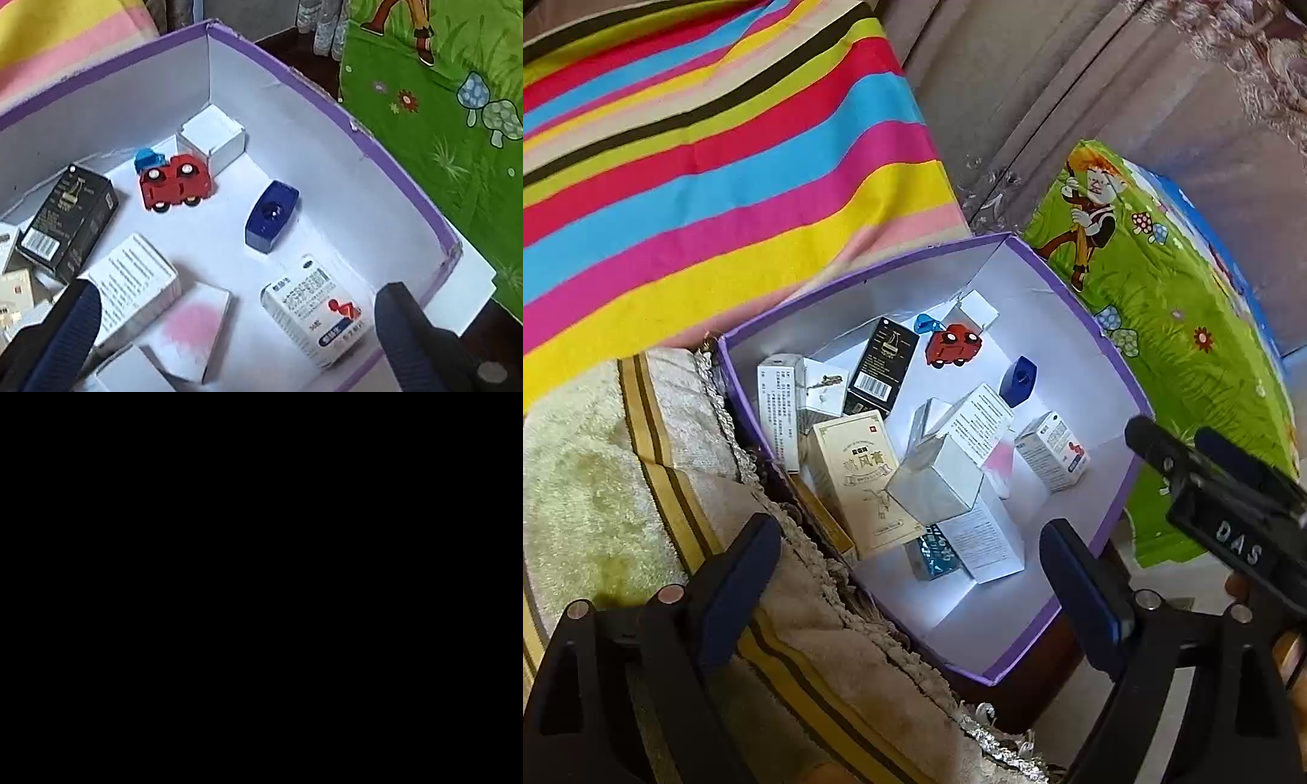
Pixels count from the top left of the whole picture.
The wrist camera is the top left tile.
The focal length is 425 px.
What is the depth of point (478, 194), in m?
0.482
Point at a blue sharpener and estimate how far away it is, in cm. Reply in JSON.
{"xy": [270, 216], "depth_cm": 31.6}
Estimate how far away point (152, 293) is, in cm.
22.6
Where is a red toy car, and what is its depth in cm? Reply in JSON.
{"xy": [174, 181], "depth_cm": 32.0}
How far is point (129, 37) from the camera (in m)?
0.292
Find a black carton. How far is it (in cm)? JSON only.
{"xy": [67, 222], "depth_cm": 28.3}
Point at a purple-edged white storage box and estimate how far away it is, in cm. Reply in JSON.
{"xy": [398, 181], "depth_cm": 24.0}
